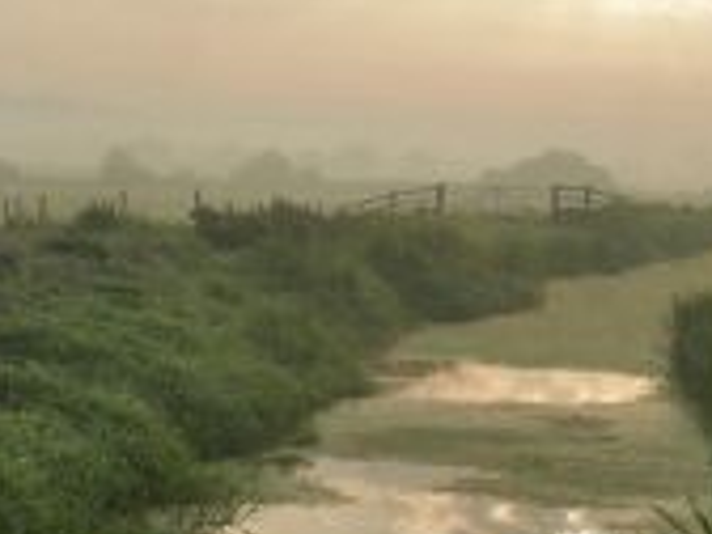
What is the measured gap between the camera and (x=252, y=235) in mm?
38139

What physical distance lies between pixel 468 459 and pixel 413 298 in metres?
16.8

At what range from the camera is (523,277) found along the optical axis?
144ft

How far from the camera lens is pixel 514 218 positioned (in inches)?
2372

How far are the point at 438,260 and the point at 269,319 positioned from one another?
13.0m

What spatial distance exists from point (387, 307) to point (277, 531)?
59.1 feet

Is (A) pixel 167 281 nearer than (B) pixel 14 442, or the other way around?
(B) pixel 14 442

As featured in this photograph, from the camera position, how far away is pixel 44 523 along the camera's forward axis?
15.0m

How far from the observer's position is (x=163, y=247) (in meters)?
34.0

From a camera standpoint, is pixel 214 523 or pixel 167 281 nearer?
pixel 214 523

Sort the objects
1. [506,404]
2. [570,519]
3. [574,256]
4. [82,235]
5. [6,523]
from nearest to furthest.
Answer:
[6,523]
[570,519]
[506,404]
[82,235]
[574,256]

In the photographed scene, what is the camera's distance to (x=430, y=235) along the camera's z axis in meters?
41.9

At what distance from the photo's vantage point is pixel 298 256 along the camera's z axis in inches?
1375

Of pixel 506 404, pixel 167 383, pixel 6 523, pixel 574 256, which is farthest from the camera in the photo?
pixel 574 256

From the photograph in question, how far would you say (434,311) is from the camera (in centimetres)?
3759

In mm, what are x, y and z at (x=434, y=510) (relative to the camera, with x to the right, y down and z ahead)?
(718, 2349, 18086)

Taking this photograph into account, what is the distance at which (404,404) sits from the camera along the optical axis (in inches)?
994

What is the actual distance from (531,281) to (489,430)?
69.3 feet

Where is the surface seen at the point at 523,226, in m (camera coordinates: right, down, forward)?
(4.69, -1.18, 53.94)

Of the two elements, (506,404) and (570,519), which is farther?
(506,404)

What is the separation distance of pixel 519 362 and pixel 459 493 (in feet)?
38.8

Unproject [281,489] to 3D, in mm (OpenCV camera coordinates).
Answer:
(-774, 2282, 18878)

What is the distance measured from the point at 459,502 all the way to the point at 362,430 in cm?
461
